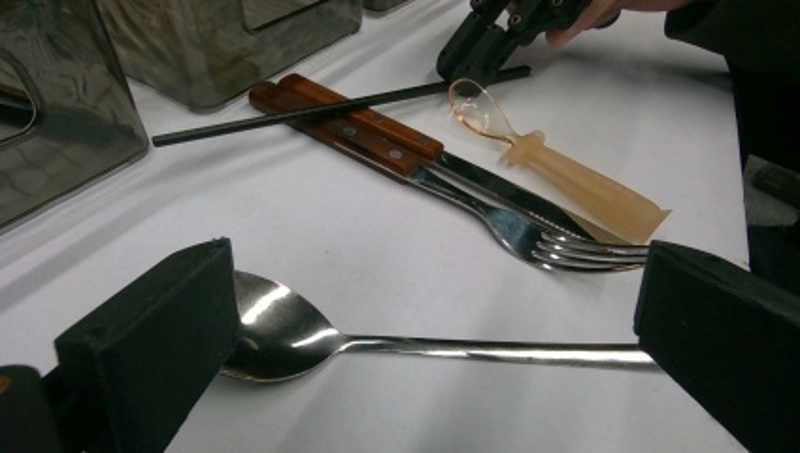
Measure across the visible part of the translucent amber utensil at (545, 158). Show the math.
Physical span ≈ 12.9 cm
Endpoints: (450, 94), (654, 231)
Span in the image = sqrt((654 - 450)^2 + (231 - 94)^2) = 246 px
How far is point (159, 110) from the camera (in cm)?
20.9
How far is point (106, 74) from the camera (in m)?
0.157
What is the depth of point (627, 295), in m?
0.171
